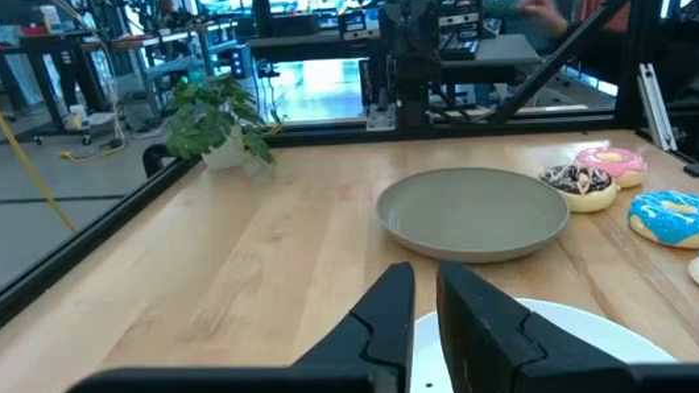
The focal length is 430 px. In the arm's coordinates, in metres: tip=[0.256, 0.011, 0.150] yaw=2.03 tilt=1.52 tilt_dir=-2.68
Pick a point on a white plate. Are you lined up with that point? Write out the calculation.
White plate: pixel (631, 348)
Where the gripper would land if lowered straight down: below the image
Error right in the image ≈ 0.142 m
Error up in the image ≈ 0.120 m
Image right, in the arm's axes = (cos(yaw), sin(yaw)) = (cos(2.03), sin(2.03)) = (-0.443, 0.896)
Image up, in the arm's axes = (-sin(yaw), cos(yaw)) = (-0.896, -0.443)
Move = error right × image right + error up × image up = 0.142 × (-0.443, 0.896) + 0.120 × (-0.896, -0.443) = (-0.170, 0.074) m
Goal = tip + move = (0.256, 0.011) + (-0.170, 0.074) = (0.086, 0.085) m
Distance to move = √((-0.170)² + 0.074²) = 0.185 m
Lined up (within 0.02 m)? 0.185 ≥ 0.02, so no
